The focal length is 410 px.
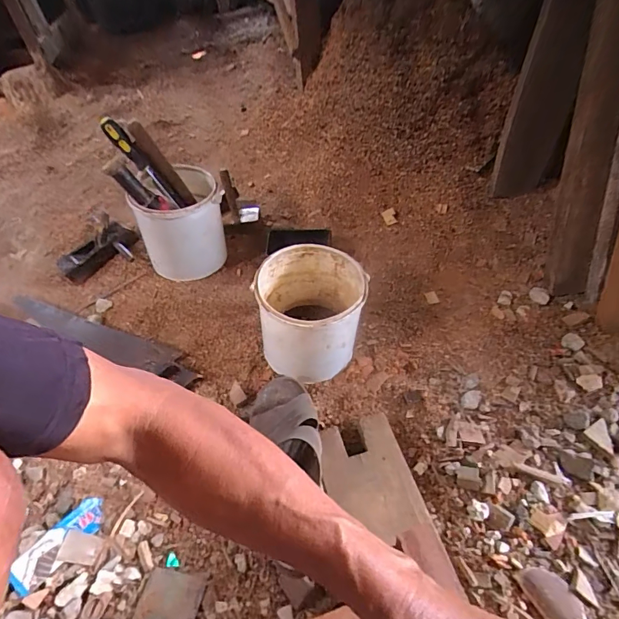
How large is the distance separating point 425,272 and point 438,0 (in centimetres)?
73.3

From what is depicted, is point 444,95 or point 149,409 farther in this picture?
point 444,95

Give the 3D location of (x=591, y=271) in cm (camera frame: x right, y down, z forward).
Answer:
(56.1, -7.6, 82.0)

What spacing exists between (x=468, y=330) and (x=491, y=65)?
738 millimetres

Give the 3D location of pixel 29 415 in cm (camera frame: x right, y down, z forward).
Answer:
(-15.1, 5.7, 22.2)

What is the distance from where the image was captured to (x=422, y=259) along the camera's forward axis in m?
0.939

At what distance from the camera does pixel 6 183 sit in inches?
51.36

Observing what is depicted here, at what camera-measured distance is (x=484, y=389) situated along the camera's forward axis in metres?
0.735

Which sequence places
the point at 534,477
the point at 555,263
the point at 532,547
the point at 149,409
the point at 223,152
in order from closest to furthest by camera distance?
the point at 149,409
the point at 532,547
the point at 534,477
the point at 555,263
the point at 223,152

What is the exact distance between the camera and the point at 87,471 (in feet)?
2.258

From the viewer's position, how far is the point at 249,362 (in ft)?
2.608

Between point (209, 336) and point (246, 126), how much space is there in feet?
2.847

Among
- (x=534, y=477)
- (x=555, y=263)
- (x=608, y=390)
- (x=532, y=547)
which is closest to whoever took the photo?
(x=532, y=547)

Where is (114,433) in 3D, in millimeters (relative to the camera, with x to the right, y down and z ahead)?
(-132, 84, 280)

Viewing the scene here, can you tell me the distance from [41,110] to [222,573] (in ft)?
5.938

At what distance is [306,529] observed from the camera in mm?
276

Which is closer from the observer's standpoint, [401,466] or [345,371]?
[401,466]

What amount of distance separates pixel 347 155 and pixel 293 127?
0.267 m

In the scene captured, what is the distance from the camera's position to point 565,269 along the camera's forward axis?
32.89 inches

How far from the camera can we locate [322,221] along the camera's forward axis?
1047 mm

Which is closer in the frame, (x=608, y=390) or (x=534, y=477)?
(x=534, y=477)

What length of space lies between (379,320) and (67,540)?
644 mm

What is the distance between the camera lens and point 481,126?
3.523ft
